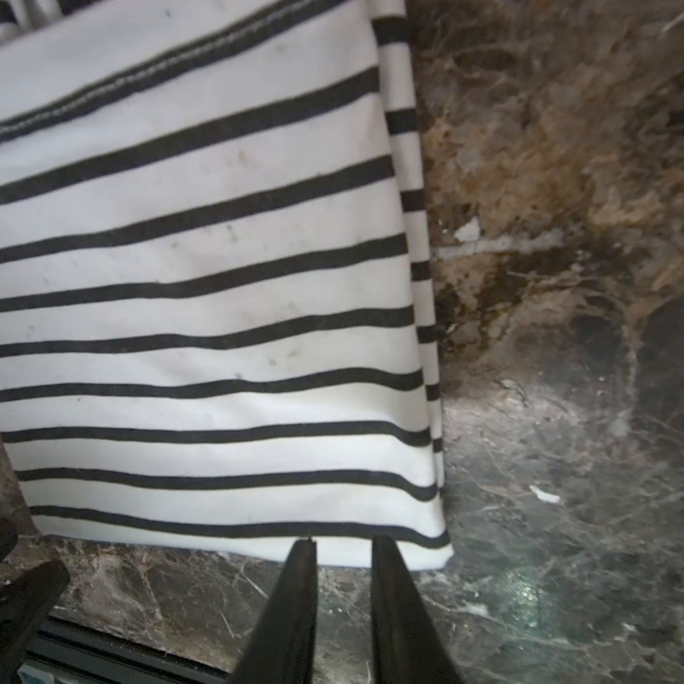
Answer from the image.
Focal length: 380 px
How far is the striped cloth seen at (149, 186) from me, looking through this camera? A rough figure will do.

120 millimeters

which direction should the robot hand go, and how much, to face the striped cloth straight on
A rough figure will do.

left: 62 millimeters; up: 74 millimeters

